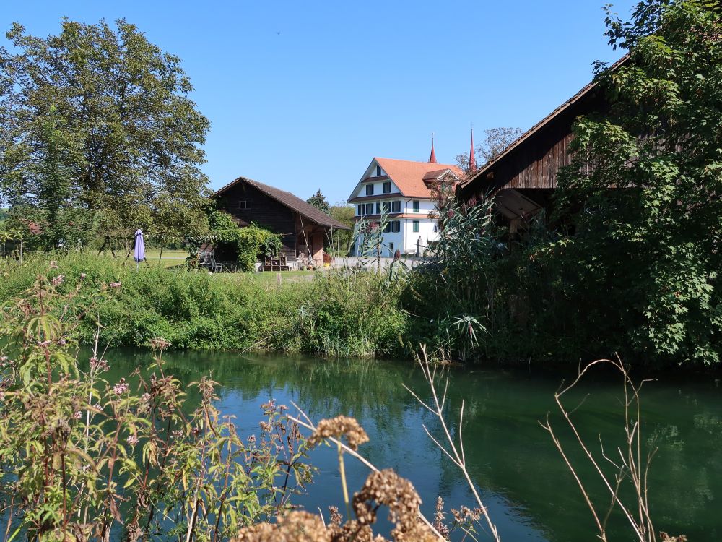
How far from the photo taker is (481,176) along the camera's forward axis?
14.3m

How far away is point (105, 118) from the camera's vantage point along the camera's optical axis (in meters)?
28.5

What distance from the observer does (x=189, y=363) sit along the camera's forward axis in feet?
44.8

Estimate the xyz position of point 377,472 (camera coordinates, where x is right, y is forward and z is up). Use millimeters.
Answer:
(41, 1445, -481)

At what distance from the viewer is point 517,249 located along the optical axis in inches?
581

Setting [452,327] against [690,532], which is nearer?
[690,532]

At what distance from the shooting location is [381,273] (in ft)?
48.9

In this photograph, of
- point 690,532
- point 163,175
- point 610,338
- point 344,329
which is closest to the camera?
point 690,532

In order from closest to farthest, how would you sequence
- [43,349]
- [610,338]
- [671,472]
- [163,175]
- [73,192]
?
[43,349]
[671,472]
[610,338]
[73,192]
[163,175]

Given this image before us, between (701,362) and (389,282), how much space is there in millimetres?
6781

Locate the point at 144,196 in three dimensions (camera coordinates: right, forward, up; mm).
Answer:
(-10743, 30031, 3712)

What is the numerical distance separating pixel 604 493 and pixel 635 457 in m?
1.43

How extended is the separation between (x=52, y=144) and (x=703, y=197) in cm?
2206

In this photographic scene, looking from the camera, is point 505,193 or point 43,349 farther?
point 505,193

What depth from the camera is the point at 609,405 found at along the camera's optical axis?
391 inches

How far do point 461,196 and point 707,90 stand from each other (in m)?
6.17

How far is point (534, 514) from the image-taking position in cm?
603

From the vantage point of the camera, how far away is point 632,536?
18.5 ft

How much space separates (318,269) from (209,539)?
40.6 ft

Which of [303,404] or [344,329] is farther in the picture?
[344,329]

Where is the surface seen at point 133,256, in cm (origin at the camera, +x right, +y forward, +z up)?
(-798, 2125, 49)

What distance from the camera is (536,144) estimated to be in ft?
45.1

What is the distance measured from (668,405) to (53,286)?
970 centimetres
